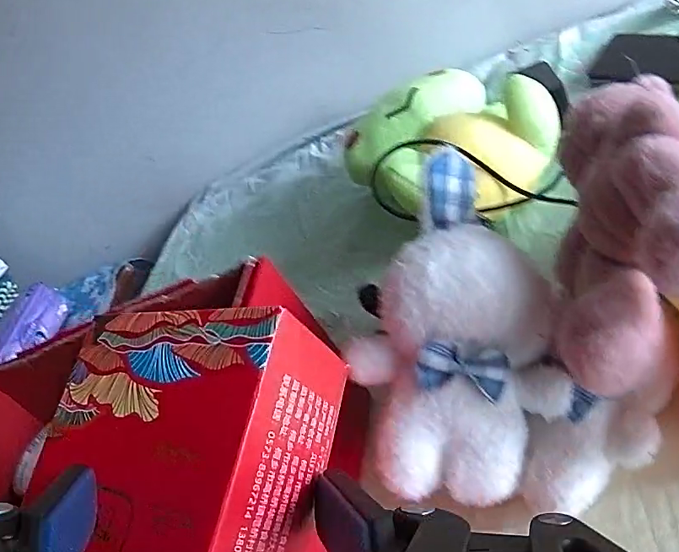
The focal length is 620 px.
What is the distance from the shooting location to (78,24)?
686 mm

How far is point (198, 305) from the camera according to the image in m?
0.356

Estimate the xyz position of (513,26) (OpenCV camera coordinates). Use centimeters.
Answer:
(19.2, -26.1, 61.3)

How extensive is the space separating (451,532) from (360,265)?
1.397ft

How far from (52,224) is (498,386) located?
0.864 meters

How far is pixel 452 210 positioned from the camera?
1.023 feet

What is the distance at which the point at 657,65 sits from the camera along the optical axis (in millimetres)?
473

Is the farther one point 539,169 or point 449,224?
point 539,169

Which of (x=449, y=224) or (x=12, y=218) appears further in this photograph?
(x=12, y=218)

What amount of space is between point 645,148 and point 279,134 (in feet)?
1.942

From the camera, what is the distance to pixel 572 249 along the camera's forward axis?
0.899 ft

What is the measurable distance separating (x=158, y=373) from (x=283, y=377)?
0.030m

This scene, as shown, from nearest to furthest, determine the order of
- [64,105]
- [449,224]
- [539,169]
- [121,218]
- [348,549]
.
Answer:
[348,549]
[449,224]
[539,169]
[64,105]
[121,218]

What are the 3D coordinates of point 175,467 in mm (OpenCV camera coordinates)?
(-33, 40, 124)

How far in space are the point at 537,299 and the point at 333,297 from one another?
0.263 m

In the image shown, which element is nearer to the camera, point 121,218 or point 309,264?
point 309,264

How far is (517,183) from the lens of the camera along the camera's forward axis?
0.425 metres

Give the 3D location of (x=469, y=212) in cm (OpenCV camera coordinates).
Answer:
(6.6, -3.2, 31.4)

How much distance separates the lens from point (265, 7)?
647 millimetres

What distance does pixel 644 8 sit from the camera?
0.534 meters

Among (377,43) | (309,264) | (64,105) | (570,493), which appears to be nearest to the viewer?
(570,493)

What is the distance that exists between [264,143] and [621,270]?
595 mm

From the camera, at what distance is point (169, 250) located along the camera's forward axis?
75.0cm
